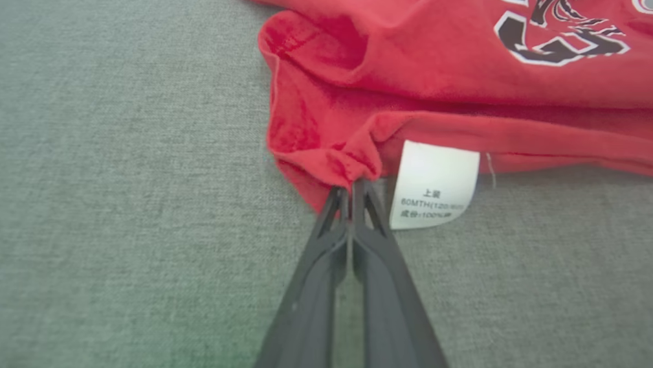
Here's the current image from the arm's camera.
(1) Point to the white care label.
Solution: (433, 183)
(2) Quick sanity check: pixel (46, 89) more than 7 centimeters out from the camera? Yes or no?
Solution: yes
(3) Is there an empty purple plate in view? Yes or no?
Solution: no
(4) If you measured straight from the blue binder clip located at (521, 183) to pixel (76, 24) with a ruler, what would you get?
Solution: not in frame
